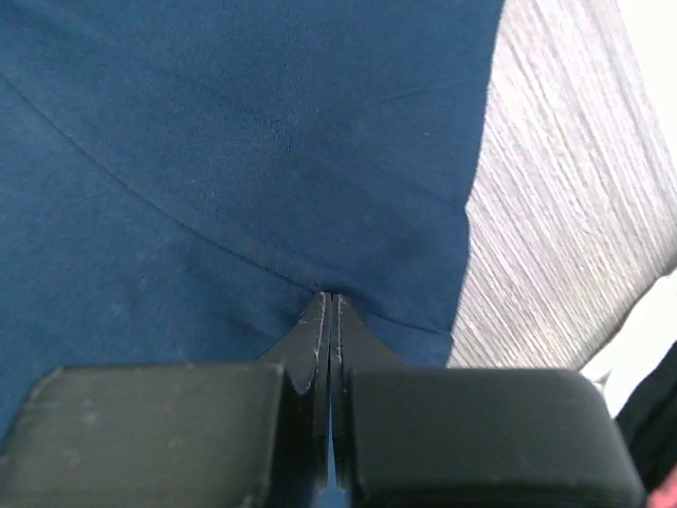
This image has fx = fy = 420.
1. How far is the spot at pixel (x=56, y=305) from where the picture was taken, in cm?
12.5
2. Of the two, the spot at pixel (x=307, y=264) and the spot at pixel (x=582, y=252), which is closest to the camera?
spot at pixel (x=307, y=264)
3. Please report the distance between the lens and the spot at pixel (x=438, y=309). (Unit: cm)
17.1
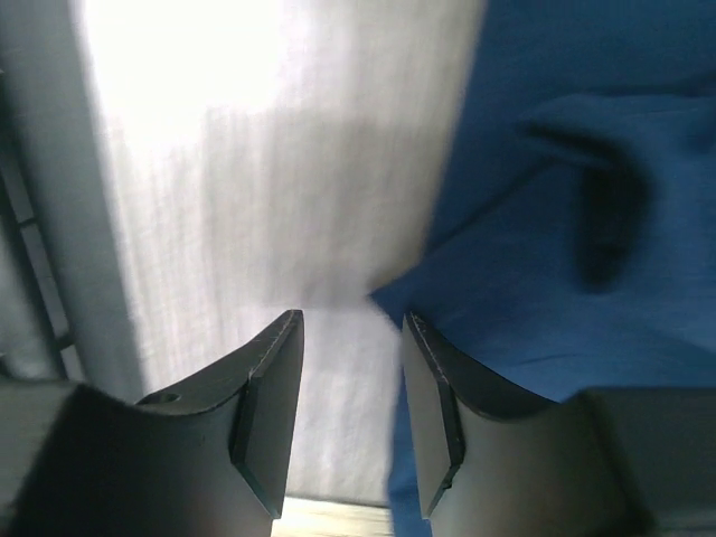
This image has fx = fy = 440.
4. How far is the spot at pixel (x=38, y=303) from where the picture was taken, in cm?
16.7
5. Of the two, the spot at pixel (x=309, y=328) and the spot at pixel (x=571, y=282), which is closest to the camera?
spot at pixel (x=571, y=282)
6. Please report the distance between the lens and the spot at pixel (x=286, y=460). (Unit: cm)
11.6
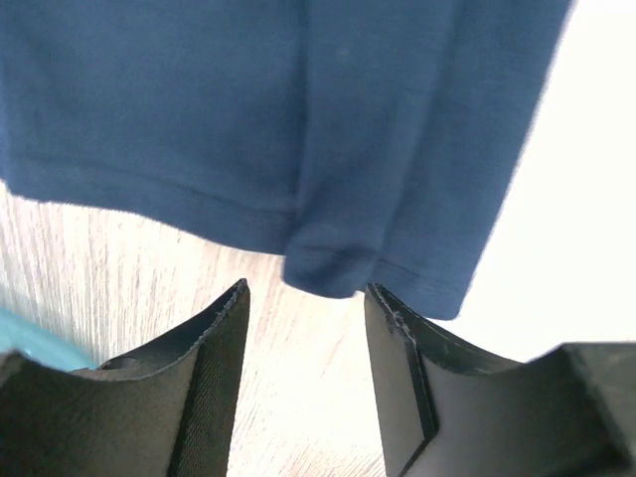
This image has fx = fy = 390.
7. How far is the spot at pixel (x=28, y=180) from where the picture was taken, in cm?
22.8
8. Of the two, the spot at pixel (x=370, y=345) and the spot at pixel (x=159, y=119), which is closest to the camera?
spot at pixel (x=370, y=345)
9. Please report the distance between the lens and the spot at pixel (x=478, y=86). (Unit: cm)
14.8
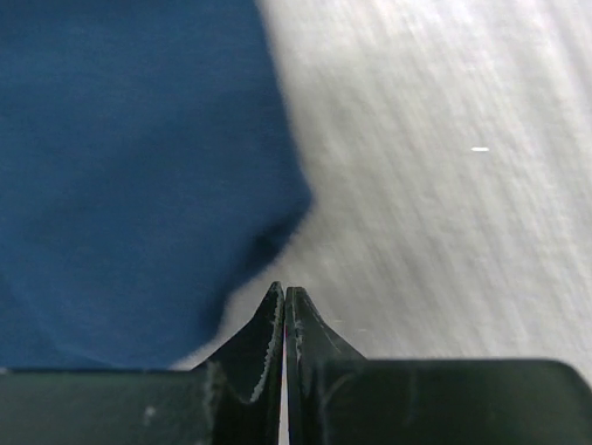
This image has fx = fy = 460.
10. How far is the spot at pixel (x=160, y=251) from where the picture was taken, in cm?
14.6
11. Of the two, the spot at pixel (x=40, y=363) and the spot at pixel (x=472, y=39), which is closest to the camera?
spot at pixel (x=472, y=39)
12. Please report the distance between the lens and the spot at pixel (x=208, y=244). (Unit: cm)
14.7
